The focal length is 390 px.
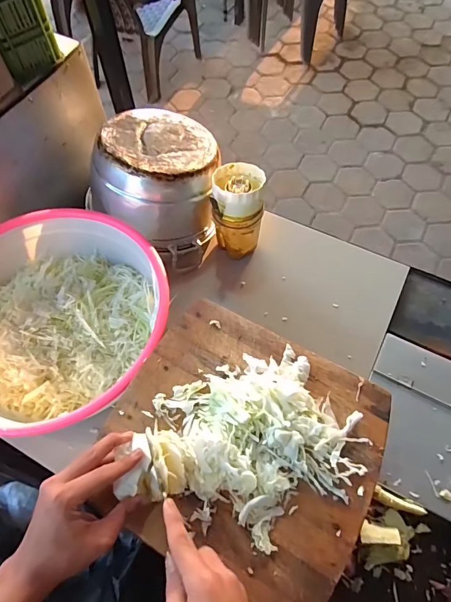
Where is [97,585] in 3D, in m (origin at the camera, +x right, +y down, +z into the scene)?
(-0.245, 0.543, 0.744)

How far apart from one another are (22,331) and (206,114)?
218.8cm

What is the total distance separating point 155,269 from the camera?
1.932 ft

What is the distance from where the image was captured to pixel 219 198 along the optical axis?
0.61 metres

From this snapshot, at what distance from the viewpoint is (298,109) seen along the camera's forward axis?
236.5 cm

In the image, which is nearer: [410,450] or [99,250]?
[410,450]

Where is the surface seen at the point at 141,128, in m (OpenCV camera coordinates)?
(-0.142, -0.292, 0.659)

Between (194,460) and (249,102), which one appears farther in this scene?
(249,102)

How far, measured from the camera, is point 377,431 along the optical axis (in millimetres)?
457

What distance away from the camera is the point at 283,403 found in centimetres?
45.8

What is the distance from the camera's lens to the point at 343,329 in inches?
26.74

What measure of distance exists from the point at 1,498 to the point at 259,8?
2782 millimetres

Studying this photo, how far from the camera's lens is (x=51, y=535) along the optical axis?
353 millimetres

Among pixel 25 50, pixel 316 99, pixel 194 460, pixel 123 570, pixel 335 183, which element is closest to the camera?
pixel 194 460

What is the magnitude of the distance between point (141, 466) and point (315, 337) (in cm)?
38.0

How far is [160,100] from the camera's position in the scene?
2.47 m

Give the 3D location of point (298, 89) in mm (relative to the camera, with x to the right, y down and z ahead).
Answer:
(462, -1343, 2480)

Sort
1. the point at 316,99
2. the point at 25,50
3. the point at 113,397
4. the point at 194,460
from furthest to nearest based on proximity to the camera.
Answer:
the point at 316,99, the point at 25,50, the point at 113,397, the point at 194,460

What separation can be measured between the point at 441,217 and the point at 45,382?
2043 mm

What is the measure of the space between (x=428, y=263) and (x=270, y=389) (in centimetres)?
164.5

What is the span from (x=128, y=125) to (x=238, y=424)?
1.699 ft

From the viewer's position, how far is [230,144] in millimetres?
2251

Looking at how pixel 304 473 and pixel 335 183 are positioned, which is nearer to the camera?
pixel 304 473
